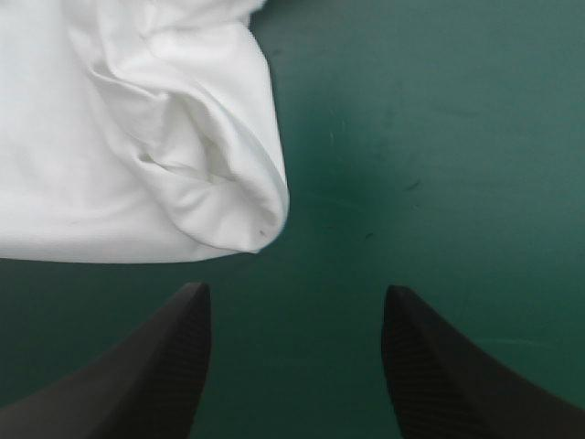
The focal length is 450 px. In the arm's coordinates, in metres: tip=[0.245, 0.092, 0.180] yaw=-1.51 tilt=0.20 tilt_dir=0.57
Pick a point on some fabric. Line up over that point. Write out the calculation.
Fabric: at (141, 155)
Spot straight below the gripper: (314, 227)
Offset right in the picture: about -0.072 m
Offset up in the picture: about 0.035 m
Picture right, in the arm's axes = (cos(yaw), sin(yaw)) = (cos(-1.51), sin(-1.51)) = (0.061, -0.998)
Picture up, in the arm's axes = (-sin(yaw), cos(yaw)) = (0.998, 0.061)
Move = offset right * picture right + offset up * picture up = -0.072 * (0.061, -0.998) + 0.035 * (0.998, 0.061) = (0.031, 0.074) m
New position = tip + move = (0.245, 0.092) + (0.031, 0.074) = (0.276, 0.166) m
Distance to move = sqrt(0.031^2 + 0.074^2) = 0.080 m
Lined up before moving (within 0.02 m)? 0.080 >= 0.02, so no
